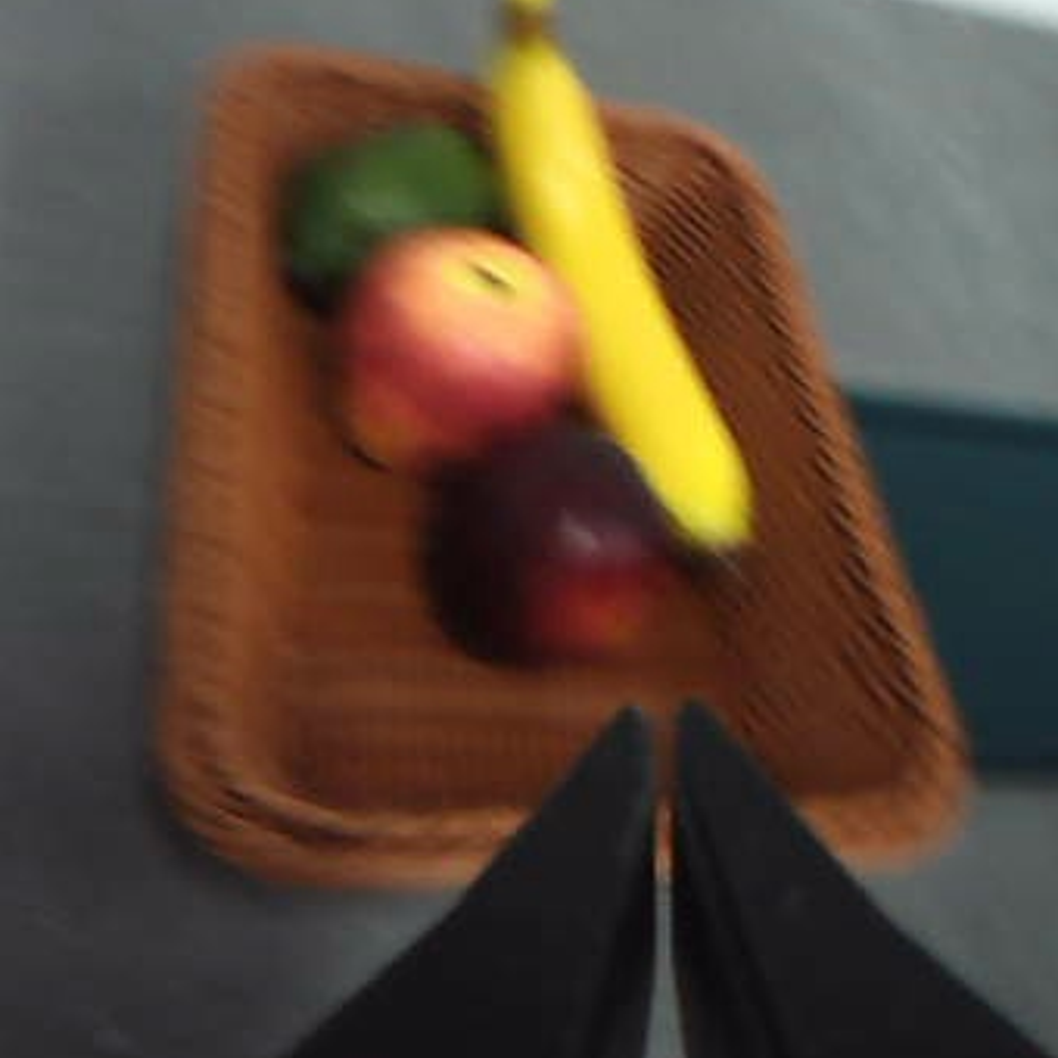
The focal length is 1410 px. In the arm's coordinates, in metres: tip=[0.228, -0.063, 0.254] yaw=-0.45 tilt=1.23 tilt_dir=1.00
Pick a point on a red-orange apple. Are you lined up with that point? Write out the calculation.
Red-orange apple: pixel (452, 343)
Going straight down, the gripper lands: below the picture
Error right in the picture ≈ -0.011 m
Error up in the picture ≈ 0.228 m
Picture right, in the arm's axes = (cos(yaw), sin(yaw)) = (cos(-0.45), sin(-0.45)) = (0.900, -0.435)
Picture up, in the arm's axes = (-sin(yaw), cos(yaw)) = (0.435, 0.900)
Move = error right × picture right + error up × picture up = -0.011 × (0.900, -0.435) + 0.228 × (0.435, 0.900) = (0.089, 0.210) m
Target = tip + move = (0.228, -0.063) + (0.089, 0.210) = (0.317, 0.147) m
Length of the move = √(0.089² + 0.210²) = 0.228 m
Lined up (within 0.02 m)? 0.228 ≥ 0.02, so no
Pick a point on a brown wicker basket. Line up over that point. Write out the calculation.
Brown wicker basket: pixel (253, 689)
Going straight down, the gripper lands: below the picture
Error right in the picture ≈ -0.039 m
Error up in the picture ≈ 0.131 m
Picture right, in the arm's axes = (cos(yaw), sin(yaw)) = (cos(-0.45), sin(-0.45)) = (0.900, -0.435)
Picture up, in the arm's axes = (-sin(yaw), cos(yaw)) = (0.435, 0.900)
Move = error right × picture right + error up × picture up = -0.039 × (0.900, -0.435) + 0.131 × (0.435, 0.900) = (0.022, 0.135) m
Target = tip + move = (0.228, -0.063) + (0.022, 0.135) = (0.250, 0.072) m
Length of the move = √(0.022² + 0.135²) = 0.137 m
Lined up before moving (within 0.02 m)? 0.137 ≥ 0.02, so no
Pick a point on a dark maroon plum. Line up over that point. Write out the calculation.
Dark maroon plum: pixel (558, 546)
Going straight down, the gripper lands: below the picture
Error right in the picture ≈ 0.025 m
Error up in the picture ≈ 0.172 m
Picture right, in the arm's axes = (cos(yaw), sin(yaw)) = (cos(-0.45), sin(-0.45)) = (0.900, -0.435)
Picture up, in the arm's axes = (-sin(yaw), cos(yaw)) = (0.435, 0.900)
Move = error right × picture right + error up × picture up = 0.025 × (0.900, -0.435) + 0.172 × (0.435, 0.900) = (0.097, 0.144) m
Target = tip + move = (0.228, -0.063) + (0.097, 0.144) = (0.325, 0.081) m
Length of the move = √(0.097² + 0.144²) = 0.174 m
Lined up before moving (within 0.02 m)? 0.174 ≥ 0.02, so no
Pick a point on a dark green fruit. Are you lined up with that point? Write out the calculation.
Dark green fruit: pixel (378, 200)
Going straight down, the gripper lands: below the picture
Error right in the picture ≈ -0.039 m
Error up in the picture ≈ 0.295 m
Picture right, in the arm's axes = (cos(yaw), sin(yaw)) = (cos(-0.45), sin(-0.45)) = (0.900, -0.435)
Picture up, in the arm's axes = (-sin(yaw), cos(yaw)) = (0.435, 0.900)
Move = error right × picture right + error up × picture up = -0.039 × (0.900, -0.435) + 0.295 × (0.435, 0.900) = (0.093, 0.282) m
Target = tip + move = (0.228, -0.063) + (0.093, 0.282) = (0.321, 0.219) m
Length of the move = √(0.093² + 0.282²) = 0.297 m
Lined up (within 0.02 m)? 0.297 ≥ 0.02, so no
